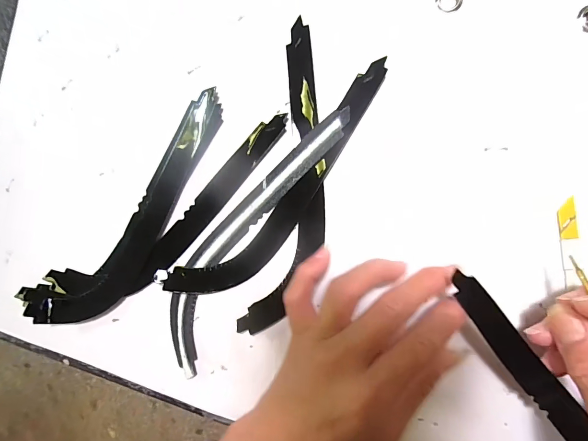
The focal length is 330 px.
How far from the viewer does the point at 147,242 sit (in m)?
0.235

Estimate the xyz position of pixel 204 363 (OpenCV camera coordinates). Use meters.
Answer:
(-0.063, 0.100, 0.233)

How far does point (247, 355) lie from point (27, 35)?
0.294 meters

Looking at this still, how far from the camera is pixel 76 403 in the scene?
118.5 centimetres

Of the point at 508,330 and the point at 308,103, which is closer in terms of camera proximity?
the point at 508,330

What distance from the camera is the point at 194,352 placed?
0.232 m

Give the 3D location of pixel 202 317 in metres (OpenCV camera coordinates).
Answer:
(-0.064, 0.068, 0.234)

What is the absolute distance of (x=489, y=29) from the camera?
0.205 m

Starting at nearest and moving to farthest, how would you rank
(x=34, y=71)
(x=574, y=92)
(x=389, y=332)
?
(x=389, y=332)
(x=574, y=92)
(x=34, y=71)

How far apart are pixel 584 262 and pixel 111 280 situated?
0.985 feet

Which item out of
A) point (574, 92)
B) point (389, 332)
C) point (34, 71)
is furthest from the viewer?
point (34, 71)

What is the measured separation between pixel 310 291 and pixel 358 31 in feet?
0.549

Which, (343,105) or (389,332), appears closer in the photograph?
(389,332)

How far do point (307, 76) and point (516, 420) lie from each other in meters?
0.251

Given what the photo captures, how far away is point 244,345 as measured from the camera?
0.227 m

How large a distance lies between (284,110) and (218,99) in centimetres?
4.7

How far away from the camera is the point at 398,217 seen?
22.6 centimetres

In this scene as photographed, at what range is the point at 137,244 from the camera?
23.5cm

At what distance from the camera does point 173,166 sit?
0.762 ft

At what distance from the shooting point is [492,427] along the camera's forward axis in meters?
0.203

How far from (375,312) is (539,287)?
0.349 feet

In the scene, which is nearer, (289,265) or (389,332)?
(389,332)

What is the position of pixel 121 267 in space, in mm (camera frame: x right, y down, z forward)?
(-122, 33, 236)
